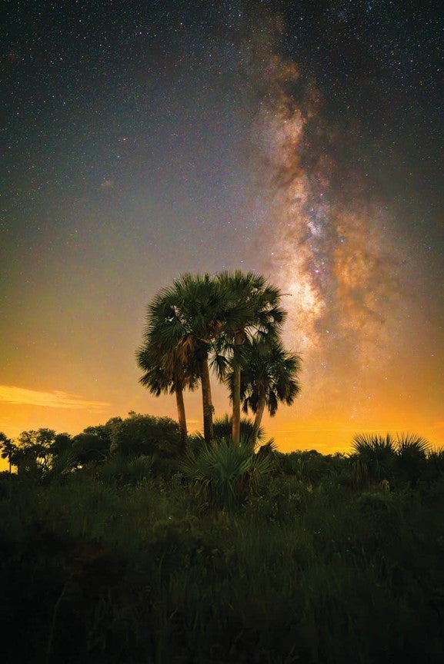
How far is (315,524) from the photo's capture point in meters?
5.42

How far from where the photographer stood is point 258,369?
27.7m

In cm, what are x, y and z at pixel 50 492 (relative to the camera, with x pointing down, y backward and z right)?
(298, -715, -319)

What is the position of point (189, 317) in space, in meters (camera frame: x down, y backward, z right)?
(-0.73, -19.66, -1.65)

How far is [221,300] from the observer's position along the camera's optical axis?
63.6ft

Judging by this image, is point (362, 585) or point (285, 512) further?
point (285, 512)

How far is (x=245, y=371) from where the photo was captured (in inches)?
1072

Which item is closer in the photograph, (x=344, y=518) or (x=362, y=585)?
(x=362, y=585)

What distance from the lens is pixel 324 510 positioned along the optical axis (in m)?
6.12

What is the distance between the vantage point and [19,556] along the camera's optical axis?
2.86 metres

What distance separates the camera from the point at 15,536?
3281 mm

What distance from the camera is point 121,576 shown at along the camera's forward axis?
2594 mm

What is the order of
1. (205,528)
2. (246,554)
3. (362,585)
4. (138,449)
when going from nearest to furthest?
(362,585) → (246,554) → (205,528) → (138,449)

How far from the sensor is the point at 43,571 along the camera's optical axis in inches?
107

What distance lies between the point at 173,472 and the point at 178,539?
39.7ft

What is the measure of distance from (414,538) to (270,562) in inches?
64.2

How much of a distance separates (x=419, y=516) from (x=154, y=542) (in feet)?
11.3

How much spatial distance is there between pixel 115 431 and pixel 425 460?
19436 mm

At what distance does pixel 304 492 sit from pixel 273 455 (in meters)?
10.4

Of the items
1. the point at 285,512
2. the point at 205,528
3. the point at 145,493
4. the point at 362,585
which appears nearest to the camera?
the point at 362,585

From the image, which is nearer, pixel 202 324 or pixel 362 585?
pixel 362 585

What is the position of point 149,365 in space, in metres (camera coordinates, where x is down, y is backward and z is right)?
(2.21, -25.34, -4.77)

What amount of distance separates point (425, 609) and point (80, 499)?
5.38 meters
